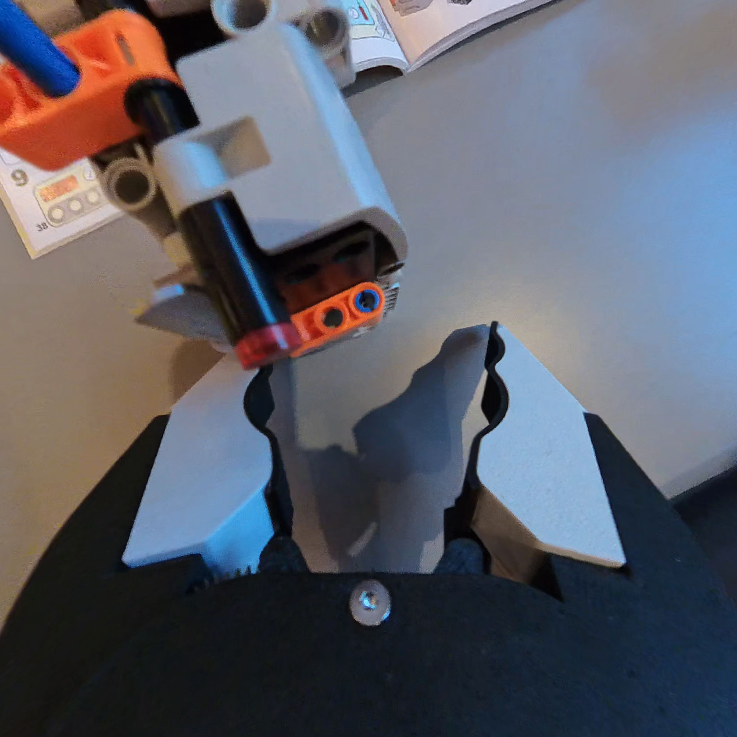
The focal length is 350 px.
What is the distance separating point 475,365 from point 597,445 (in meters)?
0.077

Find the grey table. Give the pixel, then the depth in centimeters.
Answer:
(598,208), 14.9 centimeters

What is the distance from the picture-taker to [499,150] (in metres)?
0.150

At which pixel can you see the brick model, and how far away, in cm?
(274, 154), 4.4 cm

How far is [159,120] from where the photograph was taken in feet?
0.142

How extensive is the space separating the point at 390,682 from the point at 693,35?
256mm

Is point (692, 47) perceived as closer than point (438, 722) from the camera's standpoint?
No

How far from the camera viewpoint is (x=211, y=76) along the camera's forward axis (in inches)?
1.67

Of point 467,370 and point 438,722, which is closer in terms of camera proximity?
point 438,722

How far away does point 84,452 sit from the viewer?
15.6 cm

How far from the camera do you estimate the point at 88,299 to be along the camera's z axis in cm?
15.5

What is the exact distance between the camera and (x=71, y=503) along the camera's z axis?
15.6 cm

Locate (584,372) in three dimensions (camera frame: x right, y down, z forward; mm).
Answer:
(95, 1, 151)

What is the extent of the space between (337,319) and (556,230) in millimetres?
122

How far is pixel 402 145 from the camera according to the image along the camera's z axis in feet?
0.494

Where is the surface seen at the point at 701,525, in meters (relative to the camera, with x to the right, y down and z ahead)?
(0.132, 0.061, 0.136)

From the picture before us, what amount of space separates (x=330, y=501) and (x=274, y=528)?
0.081 metres

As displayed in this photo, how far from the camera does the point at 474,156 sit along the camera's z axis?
150mm
